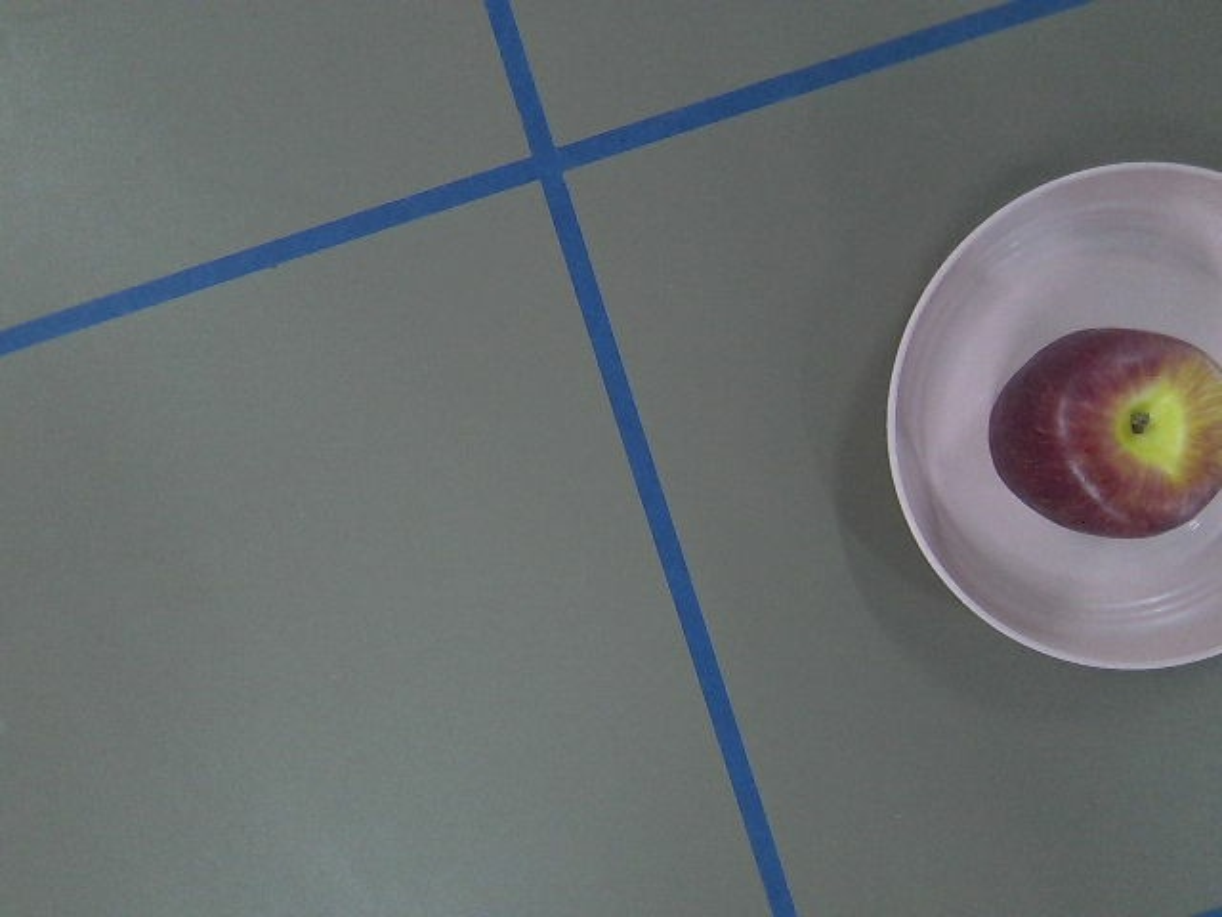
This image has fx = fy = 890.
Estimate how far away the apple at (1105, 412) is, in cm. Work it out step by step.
Physical size ≈ 7.3 cm
Edges: (1105, 329), (1105, 535)
Size in pixels = 535 − 329 = 206 px
Distance from the camera = focal length × physical size ÷ size in pixels = 890 × 7.3 ÷ 206 = 31.5 cm
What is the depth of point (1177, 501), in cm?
30.1
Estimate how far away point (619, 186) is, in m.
0.37
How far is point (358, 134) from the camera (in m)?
0.37
